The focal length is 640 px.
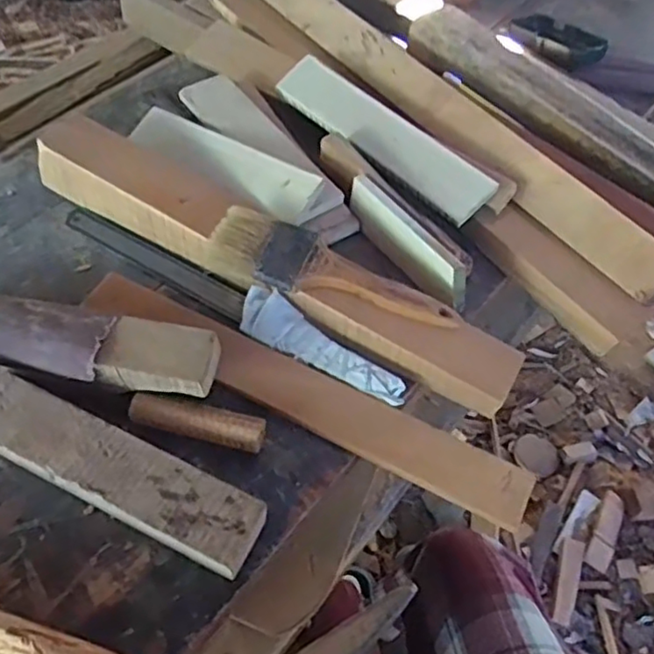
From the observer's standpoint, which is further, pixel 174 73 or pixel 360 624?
pixel 174 73

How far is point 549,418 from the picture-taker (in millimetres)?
1264

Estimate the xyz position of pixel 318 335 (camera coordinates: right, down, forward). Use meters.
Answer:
(-0.006, 0.006, 0.466)

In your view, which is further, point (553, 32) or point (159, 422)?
point (553, 32)

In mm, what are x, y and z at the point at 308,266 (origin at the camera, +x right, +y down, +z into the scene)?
(-14, -44, 463)

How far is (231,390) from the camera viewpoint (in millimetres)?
445

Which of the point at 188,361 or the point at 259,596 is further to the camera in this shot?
the point at 259,596

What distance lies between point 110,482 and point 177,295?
163 mm

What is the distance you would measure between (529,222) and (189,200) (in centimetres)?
27.9

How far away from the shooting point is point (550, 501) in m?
1.139

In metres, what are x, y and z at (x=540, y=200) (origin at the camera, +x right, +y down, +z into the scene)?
(0.178, -0.106, 0.534)

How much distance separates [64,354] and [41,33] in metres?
2.245

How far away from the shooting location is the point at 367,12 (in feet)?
2.370

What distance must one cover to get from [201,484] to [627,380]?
1164mm

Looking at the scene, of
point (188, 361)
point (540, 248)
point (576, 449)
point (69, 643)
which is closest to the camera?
point (69, 643)

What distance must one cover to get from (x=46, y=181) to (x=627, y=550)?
1.045 metres

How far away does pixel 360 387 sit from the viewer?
0.448 m

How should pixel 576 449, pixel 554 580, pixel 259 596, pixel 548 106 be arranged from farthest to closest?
pixel 576 449
pixel 554 580
pixel 548 106
pixel 259 596

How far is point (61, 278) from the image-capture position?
0.502 metres

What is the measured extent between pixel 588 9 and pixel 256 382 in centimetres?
63.8

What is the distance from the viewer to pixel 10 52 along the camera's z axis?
2055 millimetres

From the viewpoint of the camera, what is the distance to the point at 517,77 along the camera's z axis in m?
0.586

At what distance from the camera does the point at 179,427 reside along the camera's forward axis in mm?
416
